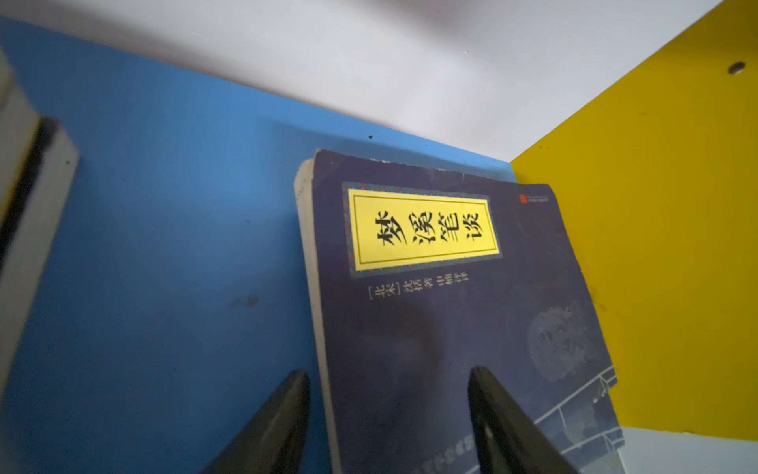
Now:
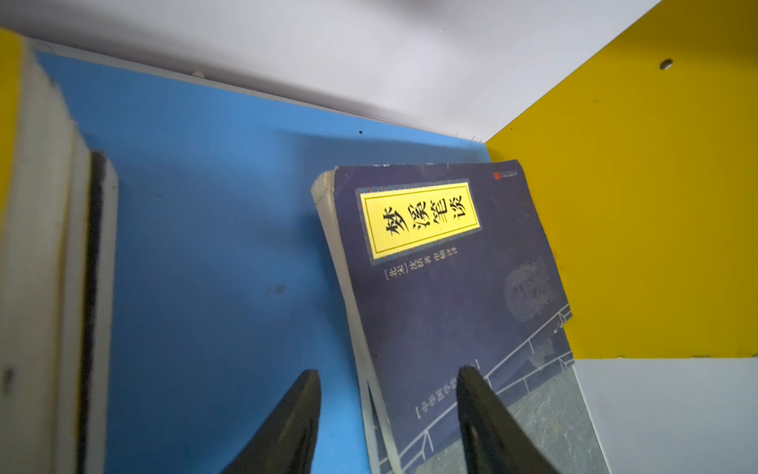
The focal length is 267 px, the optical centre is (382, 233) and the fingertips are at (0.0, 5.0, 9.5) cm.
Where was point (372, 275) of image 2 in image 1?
[351, 290]
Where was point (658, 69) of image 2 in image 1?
[725, 75]
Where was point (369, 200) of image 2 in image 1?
[359, 198]
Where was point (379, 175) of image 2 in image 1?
[375, 171]
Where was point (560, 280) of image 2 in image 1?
[600, 334]
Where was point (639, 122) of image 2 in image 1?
[702, 137]
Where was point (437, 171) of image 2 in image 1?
[449, 180]
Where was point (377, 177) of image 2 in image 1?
[373, 173]
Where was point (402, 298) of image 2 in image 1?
[389, 326]
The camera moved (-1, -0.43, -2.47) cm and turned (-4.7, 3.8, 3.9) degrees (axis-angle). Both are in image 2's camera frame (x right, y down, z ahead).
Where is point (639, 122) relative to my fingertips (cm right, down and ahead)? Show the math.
In image 1: (702, 137)
Lens distortion: small
Corrected for the turn = (702, 137) rotated by (4.7, -3.8, -3.9) degrees = (665, 99)
Disparity in x = 665 - 639 = 26 px
Pixels from centre = 665 - 382 = 283 px
Depth = (focal length × move right - pixels from centre × move ahead) / disparity = (267 × (-1) - 283 × (-2.47)) / 26 = (-267 - (-699.01)) / 26 = 432.01 / 26 = 16.6 cm
Right of the camera ≈ 16.1 cm
Down from the camera ≈ -6.5 cm
Offset = (right, down, depth) - fingertips = (16.1, -6.5, 16.6) - (0.0, 5.0, 9.5) = (16.1, -11.5, 7.1) cm
Would the fingertips close on that exact spot? no
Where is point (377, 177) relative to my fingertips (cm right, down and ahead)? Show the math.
In image 1: (373, 173)
Lens distortion: small
Corrected for the turn = (373, 173) rotated by (4.7, -3.8, -3.9) degrees = (350, 151)
Disparity in x = 350 - 377 = -27 px
Pixels from centre = 350 - 382 = -32 px
Depth = (focal length × move right - pixels from centre × move ahead) / disparity = (267 × (-1) - (-32) × (-2.47)) / (-27) = (-267 - 79.04) / (-27) = -346.04 / (-27) = 12.8 cm
Right of the camera ≈ -0.2 cm
Down from the camera ≈ -2.5 cm
Offset = (right, down, depth) - fingertips = (-0.2, -2.5, 12.8) - (0.0, 5.0, 9.5) = (-0.2, -7.5, 3.3) cm
Would the fingertips close on that exact spot? no
